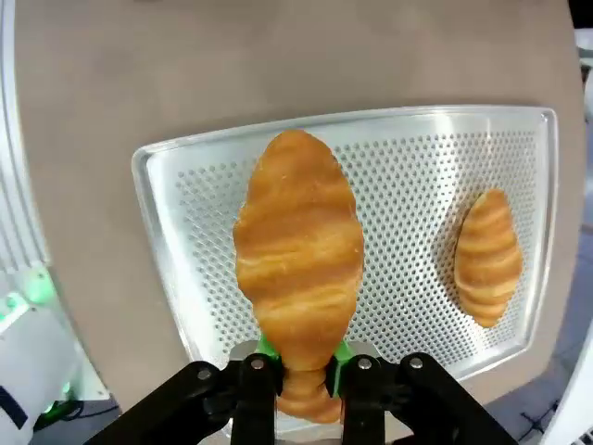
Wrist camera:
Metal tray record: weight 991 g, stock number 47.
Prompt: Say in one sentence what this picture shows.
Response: A black gripper is holding a golden-brown, ridged bread roll above a silver metal tray that has another roll on it.

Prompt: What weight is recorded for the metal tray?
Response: The recorded weight of the metal tray is 991 g.

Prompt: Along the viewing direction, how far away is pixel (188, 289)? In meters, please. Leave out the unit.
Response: 0.273

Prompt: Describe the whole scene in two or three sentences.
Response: A silver tray with a dimpled or perforated surface sits on a plain brown tabletop, with a ridged bread roll lying towards its right side. A black gripper with bits of green reaches in from the bottom and holds another bread roll close to the camera. Some white equipment with green lights is visible at the left edge.

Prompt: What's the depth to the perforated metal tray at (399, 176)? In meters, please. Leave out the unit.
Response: 0.272

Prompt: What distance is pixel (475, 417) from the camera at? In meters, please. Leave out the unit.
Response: 0.075

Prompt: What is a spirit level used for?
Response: A spirit level is used to check whether a surface is perfectly horizontal or vertical.

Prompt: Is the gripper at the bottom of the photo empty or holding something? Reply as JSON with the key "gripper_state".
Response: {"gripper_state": "holding something"}

